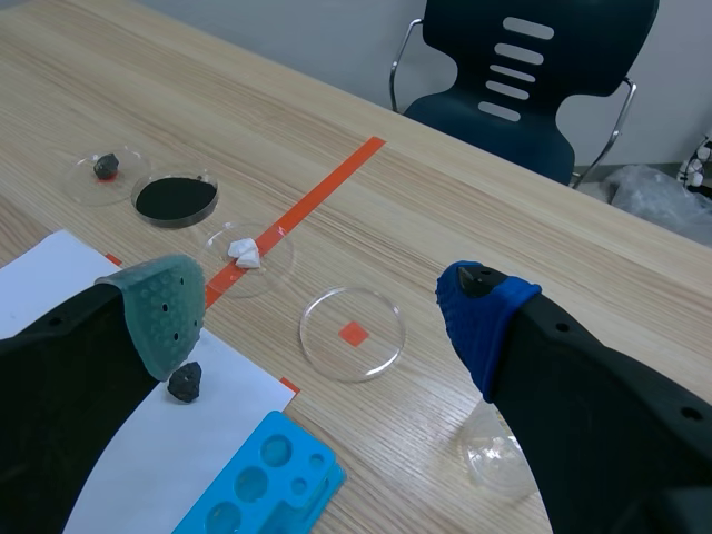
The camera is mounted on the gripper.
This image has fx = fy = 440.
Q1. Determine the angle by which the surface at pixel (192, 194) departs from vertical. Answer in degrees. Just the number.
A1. 87

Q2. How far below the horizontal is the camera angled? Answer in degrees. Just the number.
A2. 53

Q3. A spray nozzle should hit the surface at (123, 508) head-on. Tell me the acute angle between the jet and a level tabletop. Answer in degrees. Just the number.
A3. 89

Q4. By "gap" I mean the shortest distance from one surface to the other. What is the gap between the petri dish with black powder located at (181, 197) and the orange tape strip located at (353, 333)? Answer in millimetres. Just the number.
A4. 188

